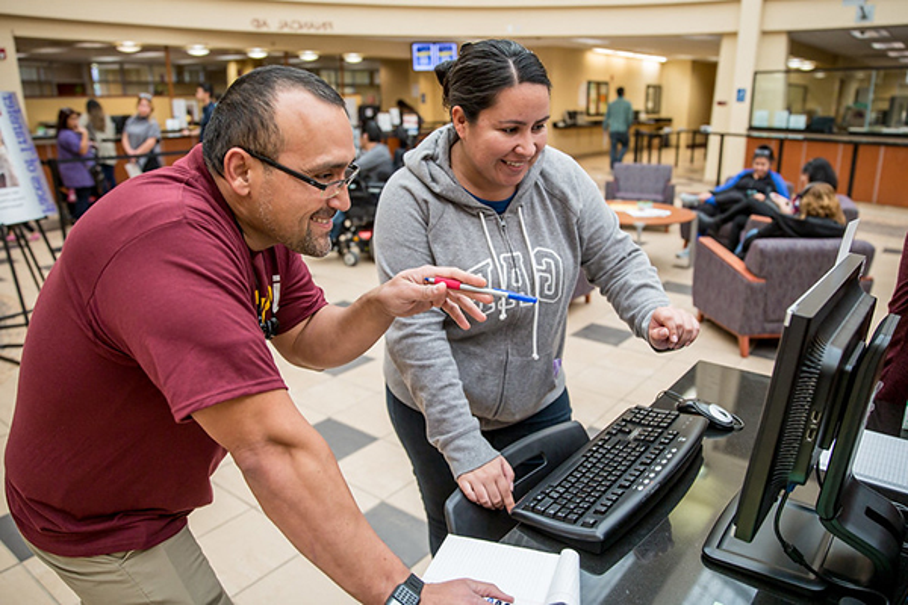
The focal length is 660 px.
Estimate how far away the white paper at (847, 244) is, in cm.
107.7
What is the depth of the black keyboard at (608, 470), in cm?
121.5
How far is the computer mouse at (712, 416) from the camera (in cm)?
148.5
